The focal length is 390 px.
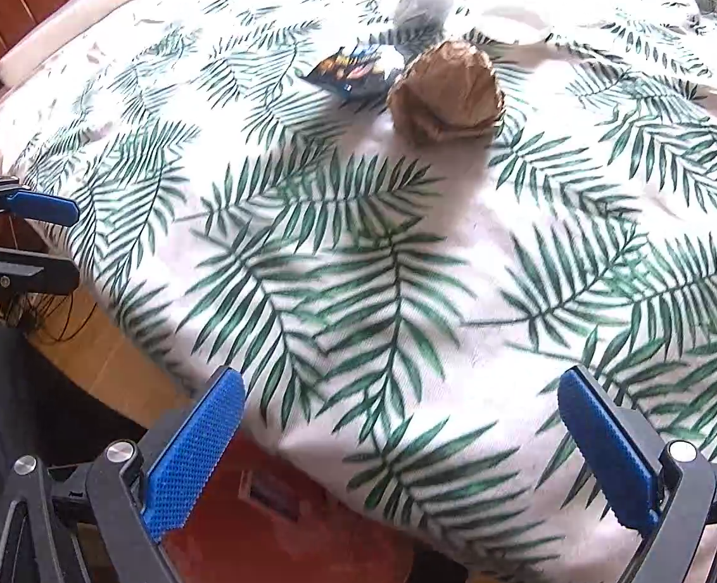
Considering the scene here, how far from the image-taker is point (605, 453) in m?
0.077

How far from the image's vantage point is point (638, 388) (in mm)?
146

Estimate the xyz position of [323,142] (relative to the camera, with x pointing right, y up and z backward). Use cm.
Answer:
(-2.7, 10.6, -26.5)

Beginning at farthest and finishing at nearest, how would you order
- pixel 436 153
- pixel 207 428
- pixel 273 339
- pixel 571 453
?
pixel 436 153 → pixel 273 339 → pixel 571 453 → pixel 207 428

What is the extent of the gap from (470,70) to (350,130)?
10.1 cm

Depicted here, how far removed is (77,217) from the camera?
0.724 ft

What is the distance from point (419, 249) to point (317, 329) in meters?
0.069

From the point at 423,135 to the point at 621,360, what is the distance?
0.176 m

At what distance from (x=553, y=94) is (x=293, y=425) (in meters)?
0.297

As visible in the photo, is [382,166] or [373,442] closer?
[373,442]

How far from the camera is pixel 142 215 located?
0.270m

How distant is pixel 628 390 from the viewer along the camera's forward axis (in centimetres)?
14.7

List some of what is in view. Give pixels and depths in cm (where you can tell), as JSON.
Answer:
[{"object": "crumpled brown paper ball", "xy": [446, 94], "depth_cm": 20.0}, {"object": "bed", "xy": [529, 284], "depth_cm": 18.8}, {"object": "clear plastic scrap", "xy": [421, 8]}, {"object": "dark snack wrapper", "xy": [349, 71], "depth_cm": 25.9}]

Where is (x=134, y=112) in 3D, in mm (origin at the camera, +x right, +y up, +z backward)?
(-261, 195, -357)

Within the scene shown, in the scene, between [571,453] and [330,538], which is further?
[330,538]

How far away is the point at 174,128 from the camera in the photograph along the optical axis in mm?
317

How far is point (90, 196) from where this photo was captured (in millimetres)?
296

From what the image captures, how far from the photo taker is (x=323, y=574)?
1.218ft
